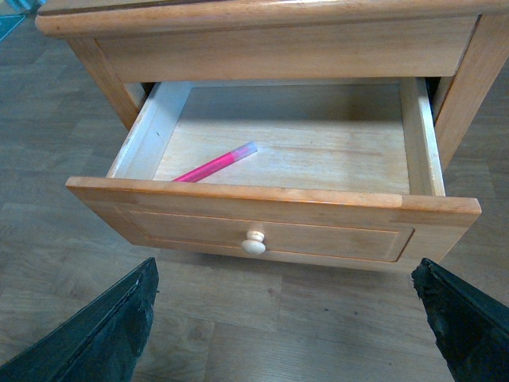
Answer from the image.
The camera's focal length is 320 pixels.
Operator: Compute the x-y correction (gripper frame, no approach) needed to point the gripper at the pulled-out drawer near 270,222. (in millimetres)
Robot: right by 6 millimetres; down by 101 millimetres
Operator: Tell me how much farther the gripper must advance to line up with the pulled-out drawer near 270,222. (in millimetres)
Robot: 169 millimetres
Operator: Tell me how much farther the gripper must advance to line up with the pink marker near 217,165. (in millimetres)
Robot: 312 millimetres
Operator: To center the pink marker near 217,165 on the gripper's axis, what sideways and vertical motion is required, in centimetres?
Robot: left by 5.9 centimetres; down by 10.9 centimetres
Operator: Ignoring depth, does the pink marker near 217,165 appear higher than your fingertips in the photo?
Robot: yes
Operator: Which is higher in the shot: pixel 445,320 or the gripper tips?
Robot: the gripper tips
